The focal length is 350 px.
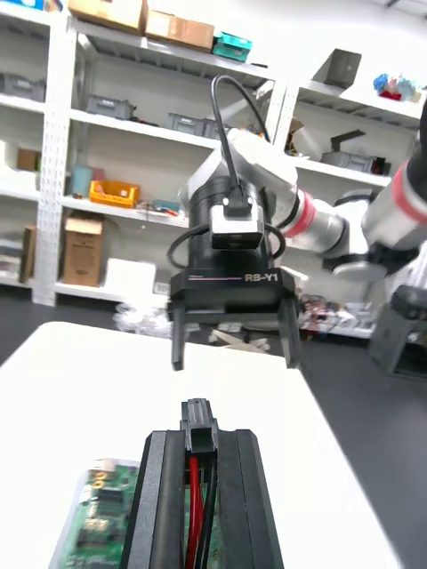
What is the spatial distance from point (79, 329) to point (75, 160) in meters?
2.10

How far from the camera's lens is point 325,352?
2.88 m

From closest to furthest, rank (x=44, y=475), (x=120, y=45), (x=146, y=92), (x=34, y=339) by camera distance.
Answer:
(x=44, y=475) → (x=34, y=339) → (x=120, y=45) → (x=146, y=92)

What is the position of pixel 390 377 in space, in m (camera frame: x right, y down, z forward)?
(1.400, 0.734, 2.689)

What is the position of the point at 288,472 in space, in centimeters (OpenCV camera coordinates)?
(14.3, 34.6, 63.2)

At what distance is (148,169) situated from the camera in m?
2.88

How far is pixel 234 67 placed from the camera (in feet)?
7.60

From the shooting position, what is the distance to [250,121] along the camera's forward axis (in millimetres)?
2815

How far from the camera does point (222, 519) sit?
0.07m

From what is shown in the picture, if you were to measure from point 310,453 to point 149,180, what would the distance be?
261.7 centimetres

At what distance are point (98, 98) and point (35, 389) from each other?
2.11 m

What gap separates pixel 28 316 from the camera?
236.5cm

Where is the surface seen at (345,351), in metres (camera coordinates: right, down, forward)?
(1.161, 0.591, 2.991)

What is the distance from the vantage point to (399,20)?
9.247 feet

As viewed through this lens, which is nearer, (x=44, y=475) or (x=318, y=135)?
(x=44, y=475)

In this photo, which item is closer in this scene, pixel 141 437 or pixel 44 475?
pixel 44 475

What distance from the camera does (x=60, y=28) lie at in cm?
213.0

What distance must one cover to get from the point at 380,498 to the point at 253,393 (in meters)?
1.13

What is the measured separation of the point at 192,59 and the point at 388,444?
8.644 ft

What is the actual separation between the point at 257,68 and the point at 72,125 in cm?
133.4

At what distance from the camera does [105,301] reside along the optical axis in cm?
284.9

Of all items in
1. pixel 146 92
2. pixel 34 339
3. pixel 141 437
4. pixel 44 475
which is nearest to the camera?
pixel 44 475

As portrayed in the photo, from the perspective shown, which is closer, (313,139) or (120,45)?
(120,45)
